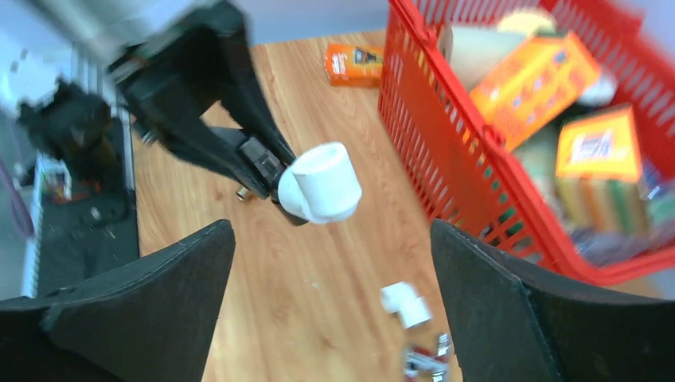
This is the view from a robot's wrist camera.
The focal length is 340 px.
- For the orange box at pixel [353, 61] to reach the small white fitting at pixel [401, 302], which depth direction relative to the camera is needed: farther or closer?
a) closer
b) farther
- a
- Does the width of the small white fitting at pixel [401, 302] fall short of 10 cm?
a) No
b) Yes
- b
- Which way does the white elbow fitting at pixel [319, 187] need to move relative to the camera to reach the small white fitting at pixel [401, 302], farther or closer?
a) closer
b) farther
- b
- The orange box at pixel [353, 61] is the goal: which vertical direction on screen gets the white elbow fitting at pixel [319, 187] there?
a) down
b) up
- b
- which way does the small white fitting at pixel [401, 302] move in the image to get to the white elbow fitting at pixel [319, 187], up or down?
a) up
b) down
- a
